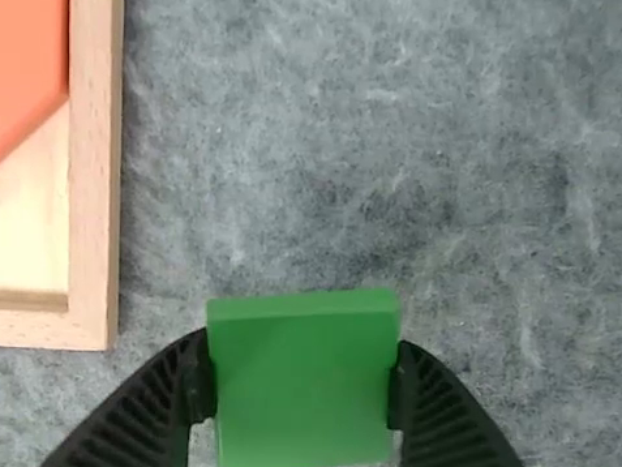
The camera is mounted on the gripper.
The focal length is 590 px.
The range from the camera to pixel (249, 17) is 0.15 m.
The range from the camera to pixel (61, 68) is 0.14 m.
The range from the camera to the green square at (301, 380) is 0.12 m.
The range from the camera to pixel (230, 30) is 0.15 m.
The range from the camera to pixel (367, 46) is 0.15 m.
